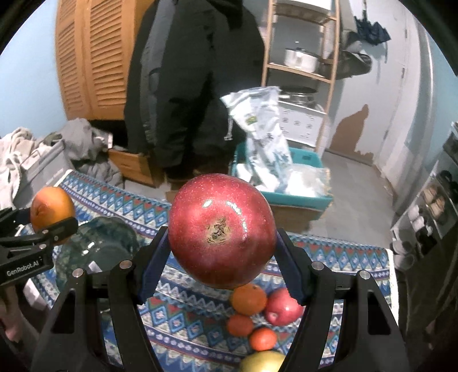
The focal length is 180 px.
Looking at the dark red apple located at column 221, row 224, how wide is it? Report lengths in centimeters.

6.2

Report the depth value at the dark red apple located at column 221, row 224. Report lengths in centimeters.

8.7

